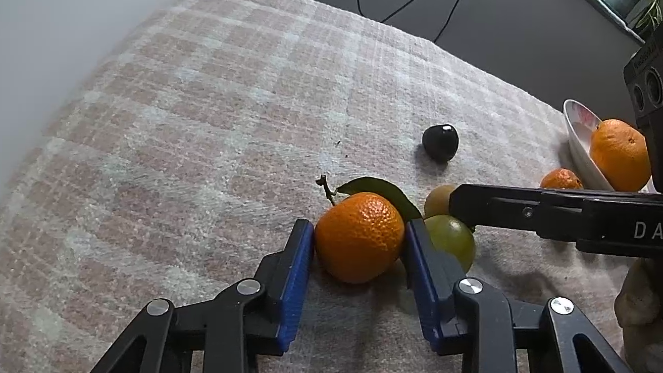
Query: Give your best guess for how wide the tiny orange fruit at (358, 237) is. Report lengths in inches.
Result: 1.4 in
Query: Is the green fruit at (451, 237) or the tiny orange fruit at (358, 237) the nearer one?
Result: the tiny orange fruit
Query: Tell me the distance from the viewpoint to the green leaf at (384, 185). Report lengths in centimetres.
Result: 13.5 cm
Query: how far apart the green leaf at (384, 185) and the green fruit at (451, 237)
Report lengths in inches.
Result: 1.5 in
